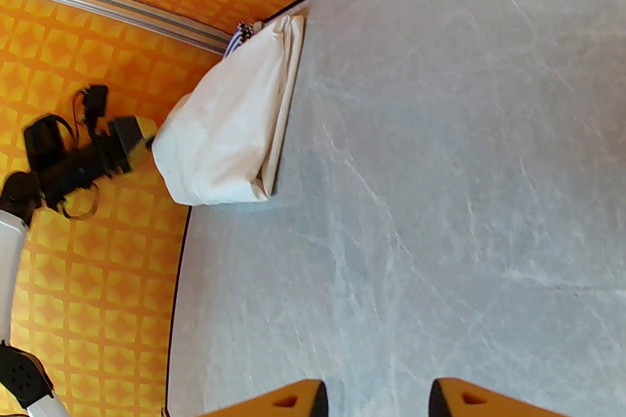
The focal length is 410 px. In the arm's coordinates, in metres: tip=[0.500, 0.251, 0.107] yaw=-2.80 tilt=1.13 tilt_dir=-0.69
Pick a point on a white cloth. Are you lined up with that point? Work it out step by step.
White cloth: pixel (230, 137)
Spot straight below the gripper: (540, 353)
Offset right in the image ~ -0.303 m
Offset up in the image ~ 0.221 m
Image right, in the arm's axes = (cos(yaw), sin(yaw)) = (cos(-2.80), sin(-2.80)) = (-0.942, -0.335)
Image up, in the arm's axes = (-sin(yaw), cos(yaw)) = (0.335, -0.942)
Move = offset right * image right + offset up * image up = -0.303 * (-0.942, -0.335) + 0.221 * (0.335, -0.942) = (0.359, -0.107) m
Goal = tip + move = (0.500, 0.251) + (0.359, -0.107) = (0.859, 0.144) m
Length of the move = sqrt(0.359**2 + (-0.107)**2) = 0.375 m
Lined up (within 0.02 m)? 0.375 >= 0.02, so no
